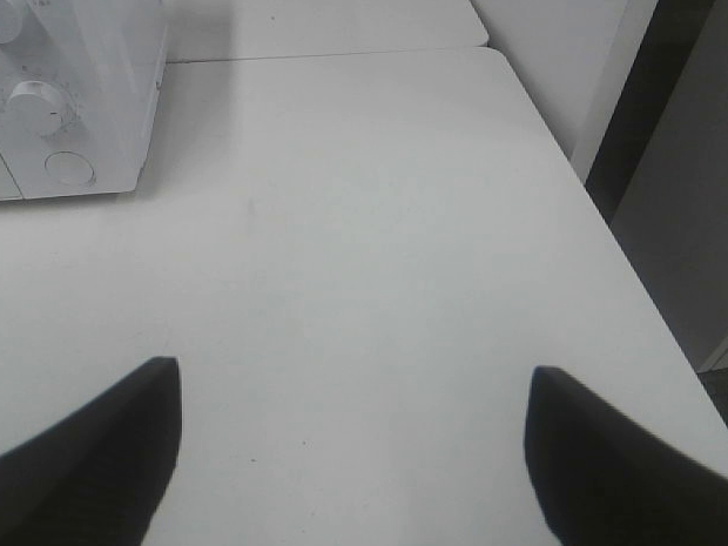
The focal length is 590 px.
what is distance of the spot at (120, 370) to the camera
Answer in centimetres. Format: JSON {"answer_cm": 41.2}
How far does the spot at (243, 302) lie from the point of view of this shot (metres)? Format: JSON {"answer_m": 0.451}
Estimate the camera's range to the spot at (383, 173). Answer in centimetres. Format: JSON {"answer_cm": 55.3}
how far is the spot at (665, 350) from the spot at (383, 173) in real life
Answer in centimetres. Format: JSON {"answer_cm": 27.8}
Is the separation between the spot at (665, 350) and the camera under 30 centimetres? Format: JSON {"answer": false}
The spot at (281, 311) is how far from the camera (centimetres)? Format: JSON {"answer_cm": 44.5}
